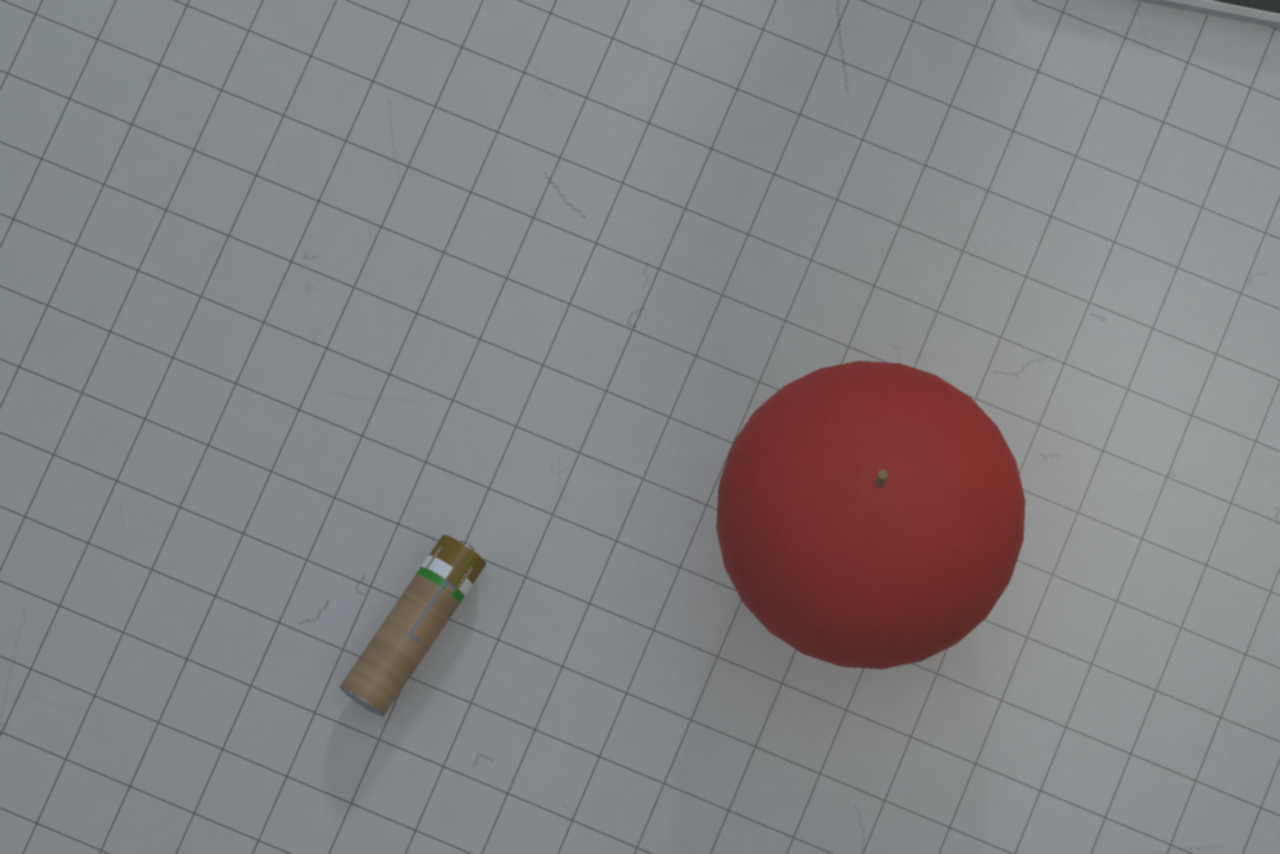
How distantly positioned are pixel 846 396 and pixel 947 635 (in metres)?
0.068

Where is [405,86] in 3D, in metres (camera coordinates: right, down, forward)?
(-0.065, -0.094, 1.336)

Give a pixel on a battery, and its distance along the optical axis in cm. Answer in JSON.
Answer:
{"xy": [413, 625], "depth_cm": 128.6}

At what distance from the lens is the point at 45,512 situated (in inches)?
51.42

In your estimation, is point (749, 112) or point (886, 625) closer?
point (886, 625)

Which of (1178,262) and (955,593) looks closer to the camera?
(955,593)

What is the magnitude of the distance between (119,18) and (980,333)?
0.832 feet

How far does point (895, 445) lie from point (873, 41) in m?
0.152

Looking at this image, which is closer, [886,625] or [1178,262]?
[886,625]

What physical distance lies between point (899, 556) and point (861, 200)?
136mm

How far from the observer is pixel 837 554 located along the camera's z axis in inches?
48.64

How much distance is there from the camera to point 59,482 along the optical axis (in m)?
1.308

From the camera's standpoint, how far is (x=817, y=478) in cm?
123.8

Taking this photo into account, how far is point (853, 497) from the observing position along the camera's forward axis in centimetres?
123.5

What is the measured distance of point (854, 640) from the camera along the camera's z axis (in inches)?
49.12

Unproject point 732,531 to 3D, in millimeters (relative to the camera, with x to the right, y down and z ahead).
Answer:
(24, 27, 1255)

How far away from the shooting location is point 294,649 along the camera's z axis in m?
1.299

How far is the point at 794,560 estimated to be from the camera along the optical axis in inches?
48.82
